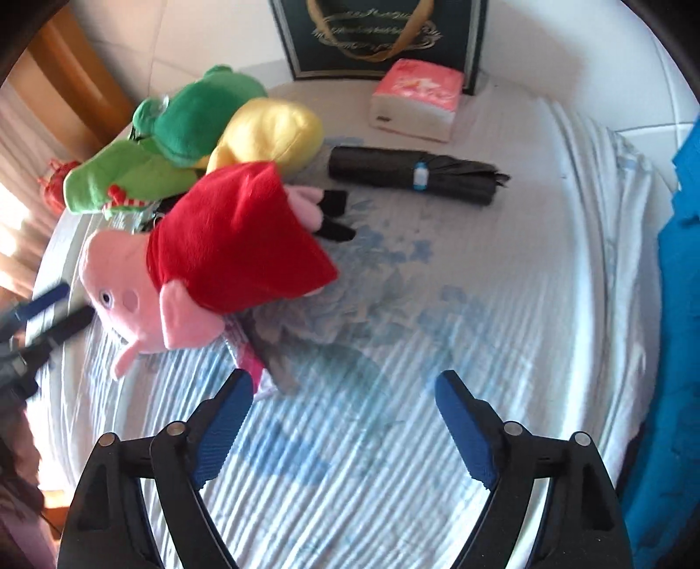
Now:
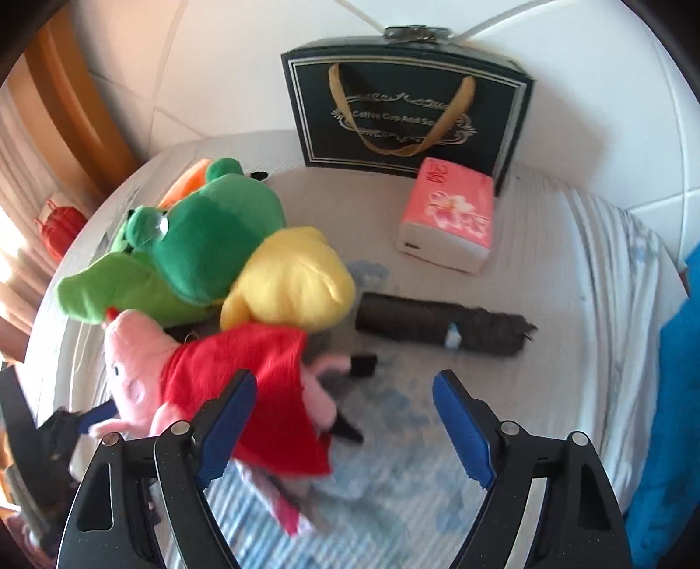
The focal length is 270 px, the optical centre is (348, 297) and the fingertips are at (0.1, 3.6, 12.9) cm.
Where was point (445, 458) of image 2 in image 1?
[429, 300]
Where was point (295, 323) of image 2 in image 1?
[269, 155]
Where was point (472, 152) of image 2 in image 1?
[441, 54]
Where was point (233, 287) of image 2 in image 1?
[219, 140]
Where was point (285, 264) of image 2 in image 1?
[262, 109]
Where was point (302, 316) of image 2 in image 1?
[275, 146]
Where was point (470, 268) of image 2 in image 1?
[440, 136]
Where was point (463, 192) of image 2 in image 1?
[430, 77]
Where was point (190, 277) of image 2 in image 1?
[184, 136]
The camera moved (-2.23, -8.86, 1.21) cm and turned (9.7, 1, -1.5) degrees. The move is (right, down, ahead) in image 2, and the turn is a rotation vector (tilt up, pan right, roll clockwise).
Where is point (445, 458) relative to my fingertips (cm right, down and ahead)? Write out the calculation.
In image 1: (429, 300)
Lens distortion: too large to triangulate
Depth by eye ≈ 16.6 cm
Right of the camera ≈ 7.2 cm
Down from the camera ≈ 12.0 cm
Offset = (right, down, depth) - fingertips = (7.2, 12.0, 16.6) - (0.1, 3.6, 12.9) = (7.1, 8.4, 3.7) cm
If I closed now, would that point be between the fingertips? no
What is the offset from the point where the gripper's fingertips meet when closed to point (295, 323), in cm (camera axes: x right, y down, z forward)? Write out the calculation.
In image 1: (269, 155)
Lens distortion: too large to triangulate
Depth by eye ≈ 16.5 cm
Right of the camera = (x - centre x) × depth / focal length = (295 - 348) × 16.5 / 270 = -3.2 cm
Down from the camera = (y - centre y) × depth / focal length = (323 - 297) × 16.5 / 270 = 1.6 cm
Offset = (right, down, depth) - fingertips = (-3.2, 1.6, 16.5) - (0.1, 3.6, 12.9) = (-3.3, -2.0, 3.6) cm
If I closed now, would that point be between the fingertips? no
